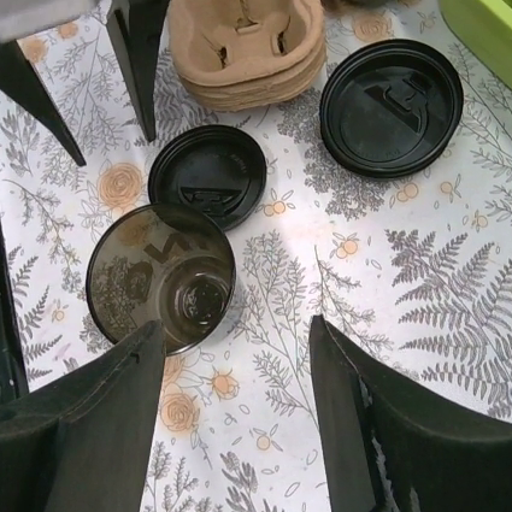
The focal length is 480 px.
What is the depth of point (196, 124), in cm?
38.9
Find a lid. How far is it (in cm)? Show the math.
Pixel: (207, 176)
Opposite edges: (161, 152), (263, 193)
Span in the image = √((263 − 161)² + (193 − 152)²) = 110 px
Real span ≈ 8.7 cm
Distance = focal length × real span / span in the image = 480 × 8.7 / 110 = 38.0 cm
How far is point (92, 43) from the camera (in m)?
0.432
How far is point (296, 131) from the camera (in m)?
0.369
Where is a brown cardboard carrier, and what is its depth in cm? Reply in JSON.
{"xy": [247, 36], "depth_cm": 36.5}
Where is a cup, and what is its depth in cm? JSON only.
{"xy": [159, 277], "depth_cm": 34.4}
